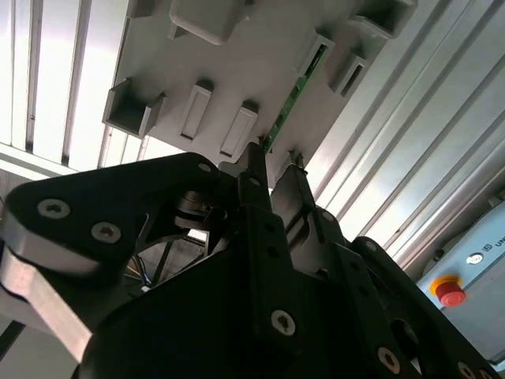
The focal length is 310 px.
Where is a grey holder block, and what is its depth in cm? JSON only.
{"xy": [127, 114], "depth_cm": 29.5}
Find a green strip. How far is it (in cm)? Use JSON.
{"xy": [302, 80], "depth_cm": 27.5}
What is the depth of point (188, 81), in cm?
29.3
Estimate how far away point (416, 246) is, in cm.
39.5
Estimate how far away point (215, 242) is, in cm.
11.1
